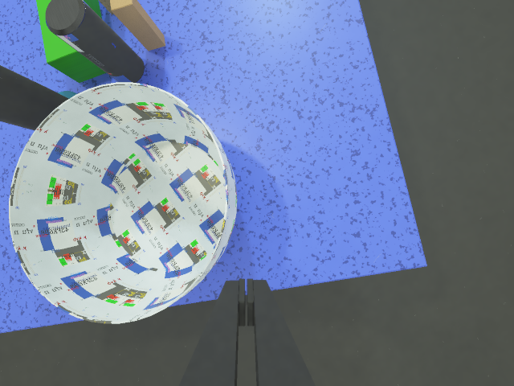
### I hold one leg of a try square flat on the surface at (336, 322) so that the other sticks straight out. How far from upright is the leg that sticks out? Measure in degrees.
Approx. 0 deg.

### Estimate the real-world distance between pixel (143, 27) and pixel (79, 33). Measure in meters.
Approx. 0.099 metres.

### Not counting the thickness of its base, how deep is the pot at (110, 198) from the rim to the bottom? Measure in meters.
Approx. 0.126 metres.

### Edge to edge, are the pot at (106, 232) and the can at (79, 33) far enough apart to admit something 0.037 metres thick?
Yes.

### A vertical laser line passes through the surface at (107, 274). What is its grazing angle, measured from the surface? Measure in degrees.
Approx. 18 deg.

